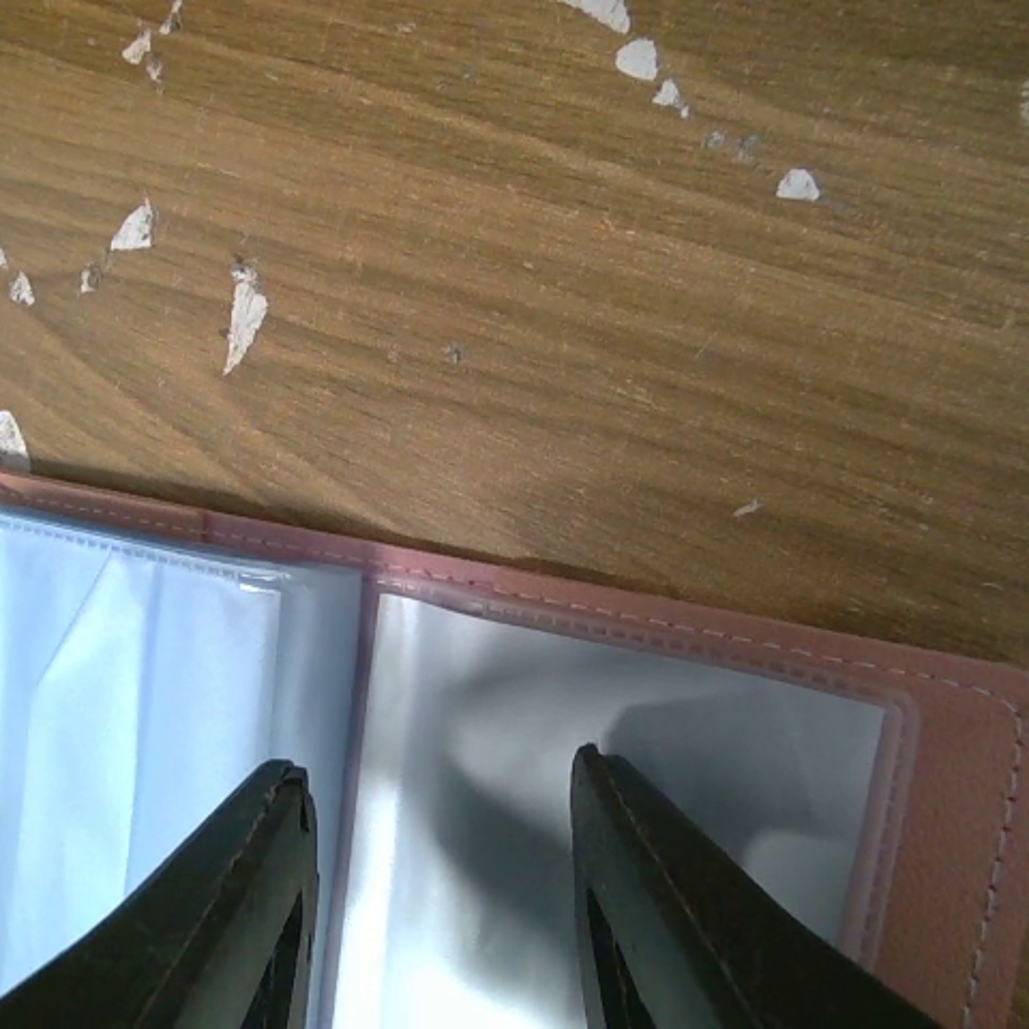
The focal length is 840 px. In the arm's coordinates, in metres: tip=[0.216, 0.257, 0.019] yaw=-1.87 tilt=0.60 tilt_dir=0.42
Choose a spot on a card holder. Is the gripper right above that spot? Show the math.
Card holder: pixel (965, 738)
Where the gripper would land: (470, 785)
Error right in the picture ≈ 0.052 m
Error up in the picture ≈ 0.010 m
Picture right, in the arm's axes = (cos(yaw), sin(yaw)) = (cos(-1.87), sin(-1.87)) = (-0.295, -0.956)
Picture up, in the arm's axes = (-sin(yaw), cos(yaw)) = (0.956, -0.295)
Move = error right × picture right + error up × picture up = 0.052 × (-0.295, -0.956) + 0.010 × (0.956, -0.295) = (-0.006, -0.053) m
Target = tip + move = (0.216, 0.257) + (-0.006, -0.053) = (0.210, 0.204) m
Length of the move = √((-0.006)² + (-0.053)²) = 0.053 m
Lined up (within 0.02 m)? 0.053 ≥ 0.02, so no
